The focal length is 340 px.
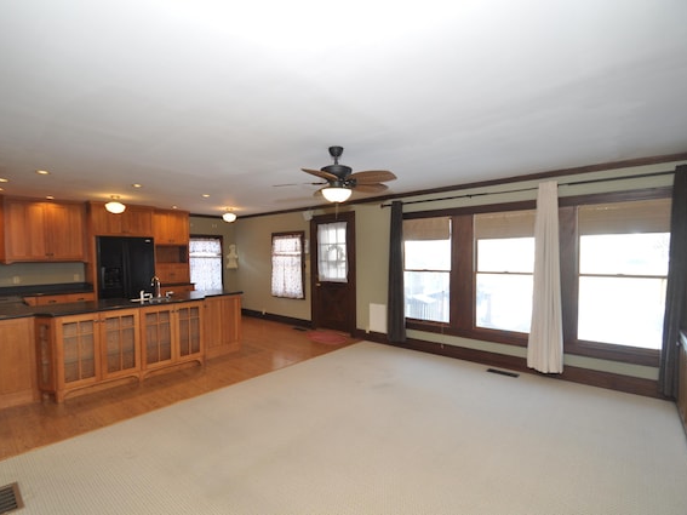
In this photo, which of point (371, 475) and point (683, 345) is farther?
point (683, 345)

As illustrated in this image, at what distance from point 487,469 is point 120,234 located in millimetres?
6632

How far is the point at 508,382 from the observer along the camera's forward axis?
166 inches

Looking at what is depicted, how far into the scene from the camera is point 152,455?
257 cm

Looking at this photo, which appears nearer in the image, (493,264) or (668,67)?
(668,67)

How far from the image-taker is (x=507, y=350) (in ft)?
15.5

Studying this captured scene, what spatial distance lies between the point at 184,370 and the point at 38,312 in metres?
1.78

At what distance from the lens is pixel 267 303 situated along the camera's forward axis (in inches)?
314

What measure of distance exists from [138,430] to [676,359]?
17.1ft

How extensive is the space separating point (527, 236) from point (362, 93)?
11.4ft

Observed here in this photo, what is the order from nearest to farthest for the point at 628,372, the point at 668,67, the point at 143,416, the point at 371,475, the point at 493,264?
the point at 668,67 → the point at 371,475 → the point at 143,416 → the point at 628,372 → the point at 493,264

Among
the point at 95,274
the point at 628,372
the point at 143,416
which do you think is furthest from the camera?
the point at 95,274

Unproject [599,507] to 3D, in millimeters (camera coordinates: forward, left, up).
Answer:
(2184, -1584, -1553)

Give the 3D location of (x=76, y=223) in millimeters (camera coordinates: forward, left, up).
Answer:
(5828, 4826, 615)

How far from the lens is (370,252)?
607cm

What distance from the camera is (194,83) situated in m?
1.90

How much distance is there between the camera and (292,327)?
7.13m

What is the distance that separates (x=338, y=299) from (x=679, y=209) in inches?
189

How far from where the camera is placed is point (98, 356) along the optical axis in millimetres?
3697

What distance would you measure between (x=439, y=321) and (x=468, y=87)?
154 inches

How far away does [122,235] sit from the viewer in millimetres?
6111

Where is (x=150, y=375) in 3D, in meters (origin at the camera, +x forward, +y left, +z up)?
(4.18, 2.47, -1.50)

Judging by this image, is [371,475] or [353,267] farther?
[353,267]
